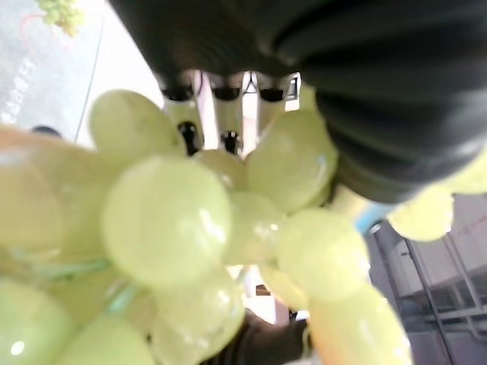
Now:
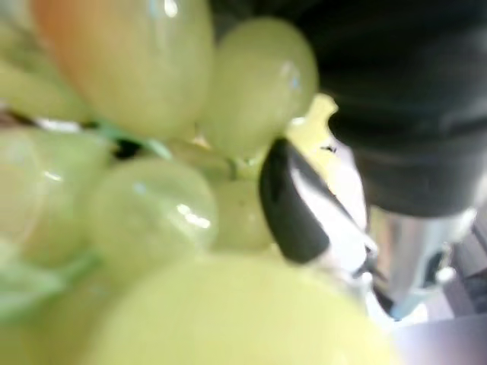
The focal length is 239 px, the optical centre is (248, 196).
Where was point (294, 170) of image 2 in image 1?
moved
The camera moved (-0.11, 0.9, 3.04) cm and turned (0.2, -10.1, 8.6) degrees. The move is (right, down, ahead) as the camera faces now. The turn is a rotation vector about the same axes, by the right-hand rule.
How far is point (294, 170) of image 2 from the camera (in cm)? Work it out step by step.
Same point in image 1: it moved, so can't triangulate
Depth ≈ 5.8 cm
